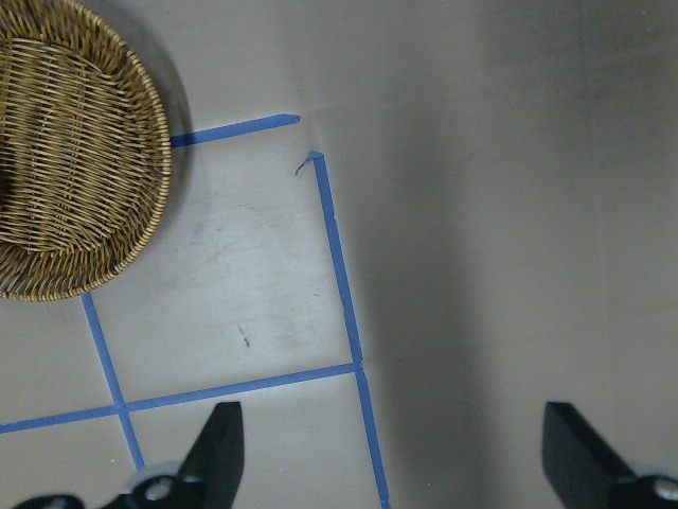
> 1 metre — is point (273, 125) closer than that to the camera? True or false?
True.
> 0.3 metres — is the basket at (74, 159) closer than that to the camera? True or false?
False.
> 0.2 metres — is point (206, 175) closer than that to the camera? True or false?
False.
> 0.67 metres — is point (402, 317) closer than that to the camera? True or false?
True.
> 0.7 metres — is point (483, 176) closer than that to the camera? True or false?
True.
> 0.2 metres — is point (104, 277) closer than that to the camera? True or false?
False.
